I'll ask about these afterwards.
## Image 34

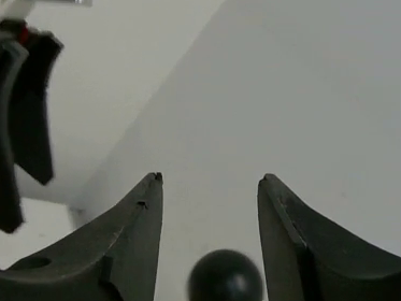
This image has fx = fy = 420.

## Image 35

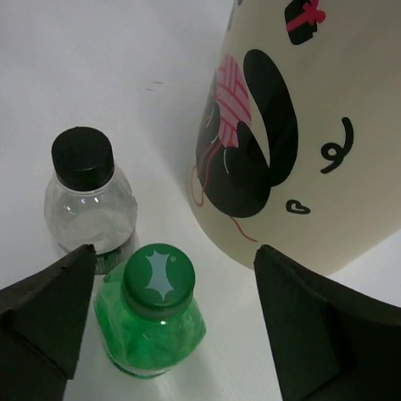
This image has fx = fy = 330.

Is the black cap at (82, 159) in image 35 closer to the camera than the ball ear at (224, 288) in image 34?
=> yes
